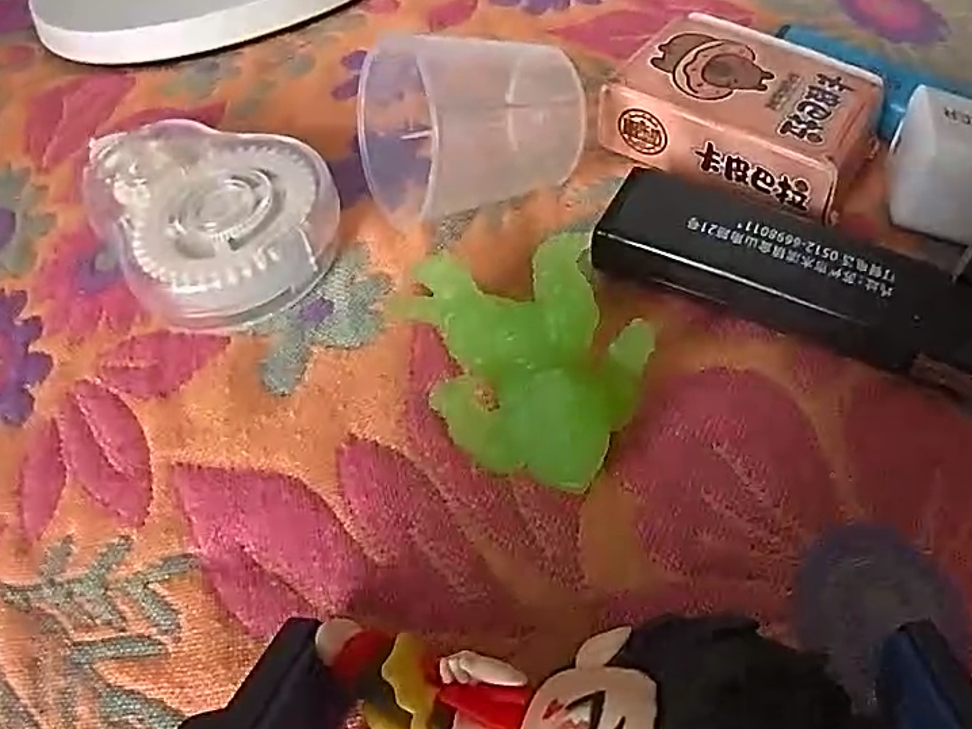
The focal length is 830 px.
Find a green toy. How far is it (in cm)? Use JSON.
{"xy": [534, 407], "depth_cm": 12.9}
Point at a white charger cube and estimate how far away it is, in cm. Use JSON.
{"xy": [963, 156], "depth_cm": 15.8}
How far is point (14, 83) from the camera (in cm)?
20.4
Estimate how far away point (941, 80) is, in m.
0.218
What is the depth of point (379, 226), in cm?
16.9
